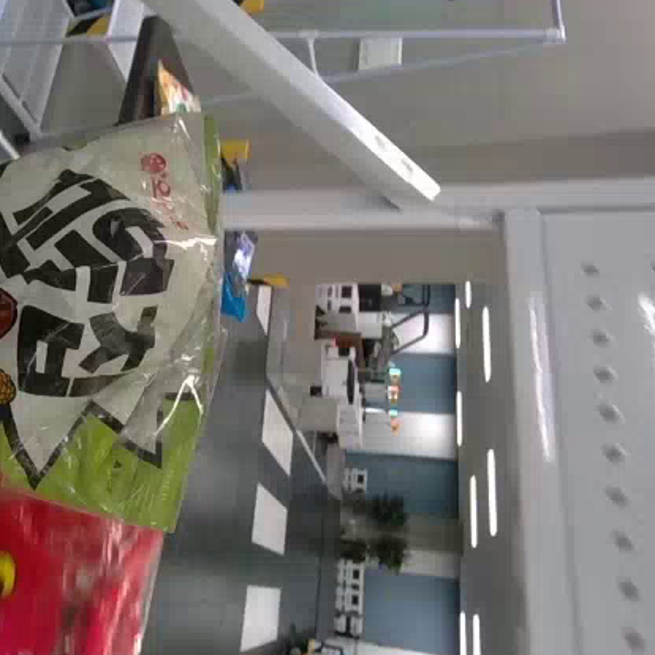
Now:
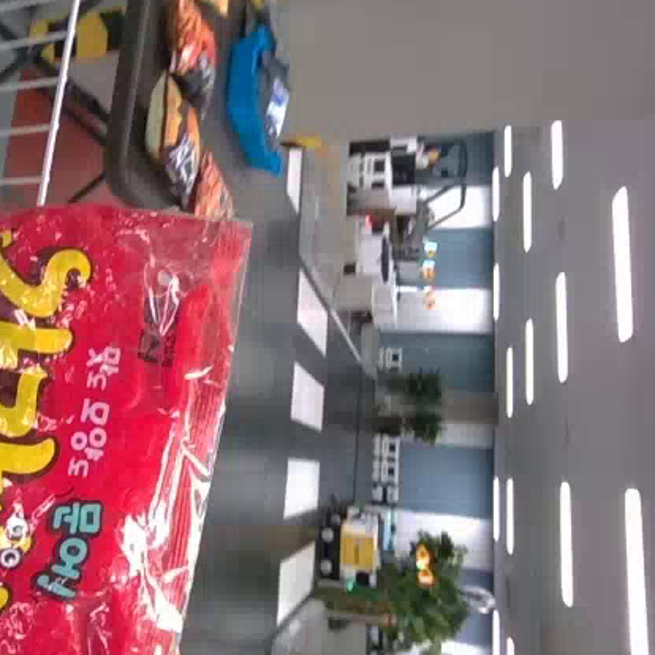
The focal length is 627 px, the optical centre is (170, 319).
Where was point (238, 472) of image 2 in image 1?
[193, 598]
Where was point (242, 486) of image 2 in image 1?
[198, 613]
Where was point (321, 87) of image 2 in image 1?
[287, 233]
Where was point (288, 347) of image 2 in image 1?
[252, 467]
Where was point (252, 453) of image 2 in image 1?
[209, 578]
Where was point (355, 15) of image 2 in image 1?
[318, 174]
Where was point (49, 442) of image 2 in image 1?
out of view
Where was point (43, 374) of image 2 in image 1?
out of view
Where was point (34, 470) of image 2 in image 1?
out of view
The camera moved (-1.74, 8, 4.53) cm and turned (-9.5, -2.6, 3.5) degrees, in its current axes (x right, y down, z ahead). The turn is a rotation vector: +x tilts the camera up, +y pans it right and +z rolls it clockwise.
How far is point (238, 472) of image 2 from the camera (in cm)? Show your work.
In image 1: (193, 598)
Lens distortion: small
Corrected for the turn = (193, 598) rotated by (9.5, 2.6, -3.5) degrees = (233, 479)
Disparity in y = 479 - 472 = 7 px, too small to triangulate
Depth: about 425.3 cm
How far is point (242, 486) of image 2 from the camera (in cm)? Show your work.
In image 1: (198, 613)
Lens distortion: small
Corrected for the turn = (198, 613) rotated by (9.5, 2.6, -3.5) degrees = (238, 492)
Disparity in y = 492 - 486 = 6 px, too small to triangulate
Depth: about 436.4 cm
